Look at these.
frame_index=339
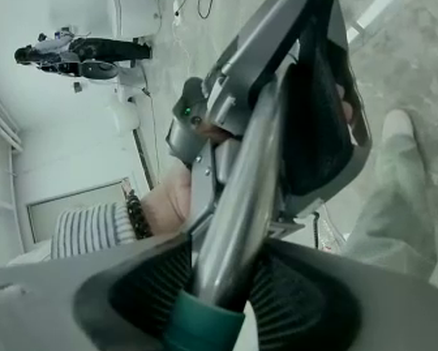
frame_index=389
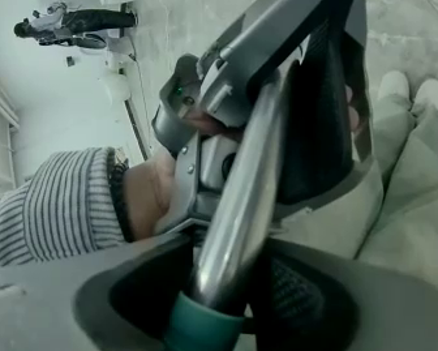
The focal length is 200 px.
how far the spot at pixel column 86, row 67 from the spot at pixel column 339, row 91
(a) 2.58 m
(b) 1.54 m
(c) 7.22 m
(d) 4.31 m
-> d
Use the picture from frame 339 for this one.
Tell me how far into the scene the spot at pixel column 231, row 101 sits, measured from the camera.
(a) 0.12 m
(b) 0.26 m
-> a
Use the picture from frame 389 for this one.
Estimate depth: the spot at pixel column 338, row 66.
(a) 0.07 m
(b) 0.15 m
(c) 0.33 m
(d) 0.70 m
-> a
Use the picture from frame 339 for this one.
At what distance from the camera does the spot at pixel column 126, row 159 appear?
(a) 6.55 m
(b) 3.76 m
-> b
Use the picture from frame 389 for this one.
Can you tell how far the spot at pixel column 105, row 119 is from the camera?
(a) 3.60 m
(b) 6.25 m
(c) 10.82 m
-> a
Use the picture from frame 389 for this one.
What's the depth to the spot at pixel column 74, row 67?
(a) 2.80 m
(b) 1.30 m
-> a
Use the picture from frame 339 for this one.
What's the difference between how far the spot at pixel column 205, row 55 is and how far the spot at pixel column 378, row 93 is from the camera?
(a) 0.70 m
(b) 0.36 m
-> a
